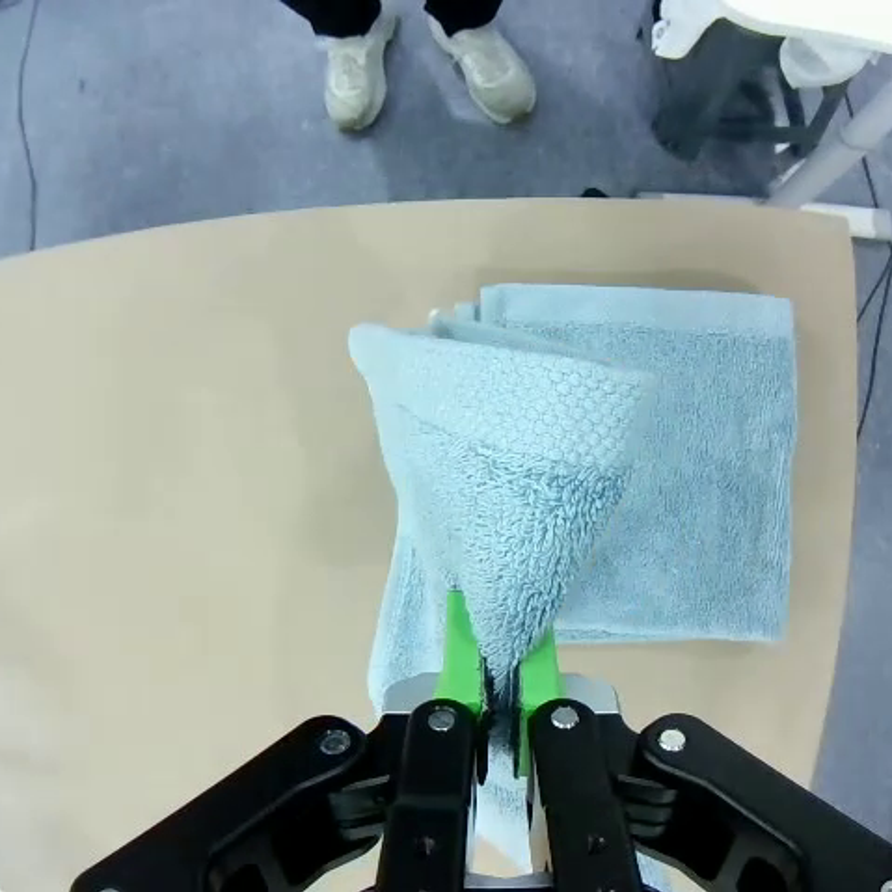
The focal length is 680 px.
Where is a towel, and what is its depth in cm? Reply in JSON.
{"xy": [585, 442], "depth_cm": 12.5}
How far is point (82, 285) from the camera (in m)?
0.387
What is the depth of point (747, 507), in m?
0.325
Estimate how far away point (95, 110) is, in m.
1.302
